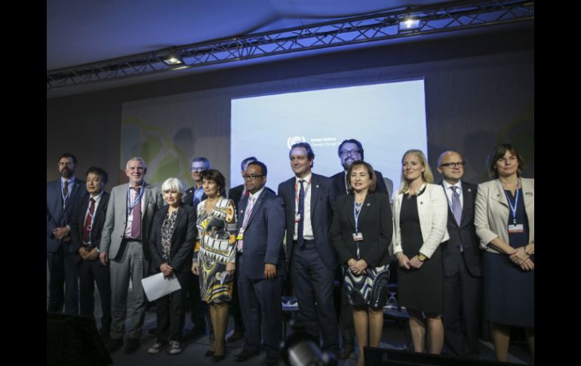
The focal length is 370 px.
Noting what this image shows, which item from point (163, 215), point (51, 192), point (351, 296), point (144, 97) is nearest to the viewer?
point (351, 296)

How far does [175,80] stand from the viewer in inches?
255

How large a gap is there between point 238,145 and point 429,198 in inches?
140

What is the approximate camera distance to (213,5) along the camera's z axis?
419 cm

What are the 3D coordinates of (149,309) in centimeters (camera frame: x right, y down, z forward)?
(-181, 162, 478)

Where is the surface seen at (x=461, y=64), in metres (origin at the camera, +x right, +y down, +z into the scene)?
(2.23, -1.55, 4.89)

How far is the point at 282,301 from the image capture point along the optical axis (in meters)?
3.46

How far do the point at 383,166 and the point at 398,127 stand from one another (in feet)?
1.77

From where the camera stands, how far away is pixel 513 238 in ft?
8.73

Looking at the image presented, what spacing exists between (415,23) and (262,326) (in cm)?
368

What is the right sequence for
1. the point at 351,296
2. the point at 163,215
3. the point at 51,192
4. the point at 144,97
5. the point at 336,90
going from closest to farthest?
the point at 351,296
the point at 163,215
the point at 51,192
the point at 336,90
the point at 144,97

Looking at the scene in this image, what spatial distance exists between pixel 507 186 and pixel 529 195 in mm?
151

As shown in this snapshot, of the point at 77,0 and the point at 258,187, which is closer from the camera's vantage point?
the point at 258,187

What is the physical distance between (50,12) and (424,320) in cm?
503

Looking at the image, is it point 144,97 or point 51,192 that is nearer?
point 51,192

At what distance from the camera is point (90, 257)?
12.1ft

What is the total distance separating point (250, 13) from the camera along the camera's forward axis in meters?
4.40

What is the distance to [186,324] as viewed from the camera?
4.25m

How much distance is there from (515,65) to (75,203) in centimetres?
551

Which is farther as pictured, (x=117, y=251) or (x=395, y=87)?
(x=395, y=87)

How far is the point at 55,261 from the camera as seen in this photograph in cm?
409

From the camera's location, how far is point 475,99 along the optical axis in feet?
15.8

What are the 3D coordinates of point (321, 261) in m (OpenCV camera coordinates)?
(0.25, 0.64, 3.03)
